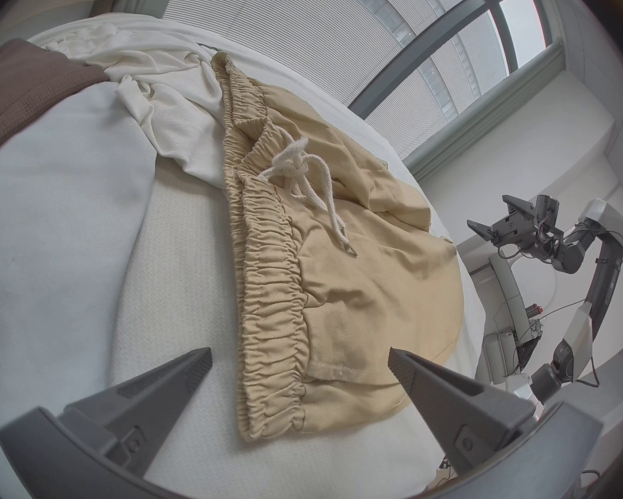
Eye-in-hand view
[request] Depth estimate for the spot at pixel 207,104, please. (Unit: cm) Digits only.
[reply] 11.4
[request] Tell me the distance between the spot at pixel 329,239 and the spot at pixel 207,104. (Unit: cm) Digits only.
[reply] 14.6
[request] Where along the depth axis is the spot at pixel 147,241, counting from the camera? (Unit: cm) Digits only.
[reply] 7.6
[request] depth of the spot at pixel 321,93
(Unit: cm) Digits only.
[reply] 70.4
